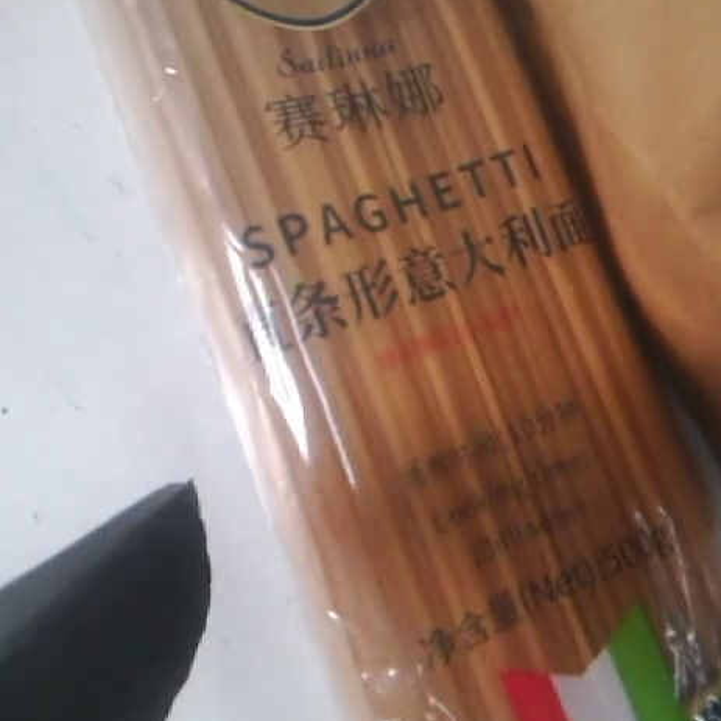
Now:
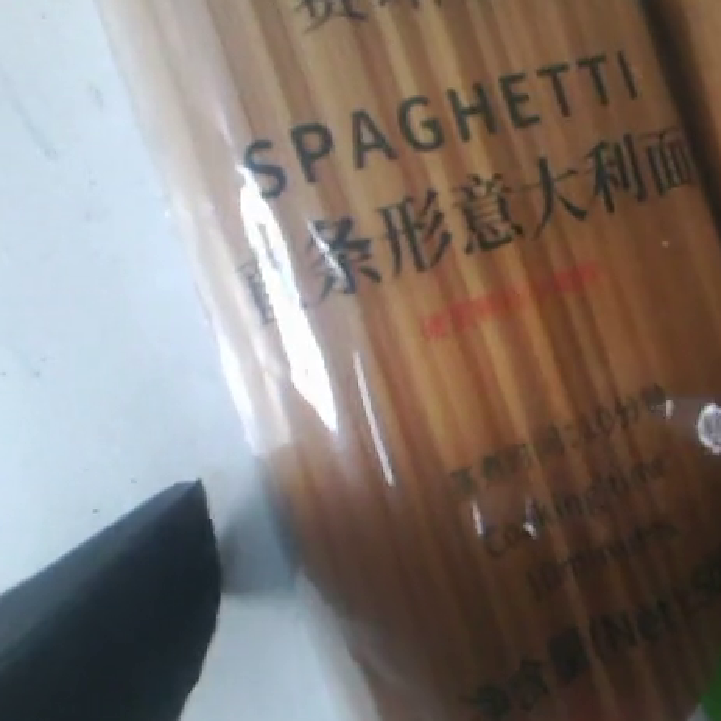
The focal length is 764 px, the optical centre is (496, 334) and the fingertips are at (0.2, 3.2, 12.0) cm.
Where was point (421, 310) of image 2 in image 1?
[378, 347]
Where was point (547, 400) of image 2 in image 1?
[479, 413]
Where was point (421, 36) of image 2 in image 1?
[374, 150]
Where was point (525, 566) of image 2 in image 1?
[466, 540]
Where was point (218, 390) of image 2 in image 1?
[219, 415]
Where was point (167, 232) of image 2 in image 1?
[178, 295]
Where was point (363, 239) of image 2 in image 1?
[332, 296]
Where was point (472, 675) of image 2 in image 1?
[426, 623]
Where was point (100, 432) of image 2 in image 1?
[126, 450]
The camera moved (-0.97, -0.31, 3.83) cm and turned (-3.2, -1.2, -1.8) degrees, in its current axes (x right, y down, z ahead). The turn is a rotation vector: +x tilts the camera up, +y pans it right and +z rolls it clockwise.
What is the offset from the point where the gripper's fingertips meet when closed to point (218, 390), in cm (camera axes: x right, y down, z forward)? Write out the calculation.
Match in image 1: (219, 415)
Lens distortion: small
Without the rotation = (219, 415) rotated by (3.2, 1.2, 1.8) degrees = (236, 363)
Parallax in y = 363 − 390 = -27 px
Pixels from centre = 363 − 334 = 29 px
Depth = (focal length × move down − pixels from centre × move ahead) / parallax = (764 × (-0.31) − 29 × 3.83) / (-27) = (-236.84 − 111.07) / (-27) = -347.91 / (-27) = 12.9 cm
Right of the camera = (x − centre x) × depth / focal length = (218 − 496) × 12.9 / 764 = -4.7 cm
Down from the camera = (y − centre y) × depth / focal length = (390 − 334) × 12.9 / 764 = 0.9 cm
From the fingertips = (right, down, depth) − fingertips = (-4.7, 0.9, 12.9) − (0.2, 3.2, 12.0) = (-4.9, -2.3, 0.9) cm
If I closed now, would that point be between the fingertips? no
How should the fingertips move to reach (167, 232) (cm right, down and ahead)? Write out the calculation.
Match in image 1: (178, 295)
Lens distortion: small
Without the rotation = (178, 295) rotated by (3.2, 1.2, 1.8) degrees = (197, 243)
Parallax in x = 197 − 167 = 30 px
Pixels from centre = 197 − 496 = -299 px
Depth = (focal length × move right − pixels from centre × move ahead) / parallax = (764 × (-0.97) − (-299) × 3.83) / 30 = (-741.08 − (-1145.17)) / 30 = 404.09 / 30 = 13.5 cm
Right of the camera = (x − centre x) × depth / focal length = (167 − 496) × 13.5 / 764 = -5.8 cm
Down from the camera = (y − centre y) × depth / focal length = (232 − 334) × 13.5 / 764 = -1.8 cm
From the fingertips = (right, down, depth) − fingertips = (-5.8, -1.8, 13.5) − (0.2, 3.2, 12.0) = (-6.0, -5.0, 1.5) cm
If I closed now, would that point be between the fingertips? no
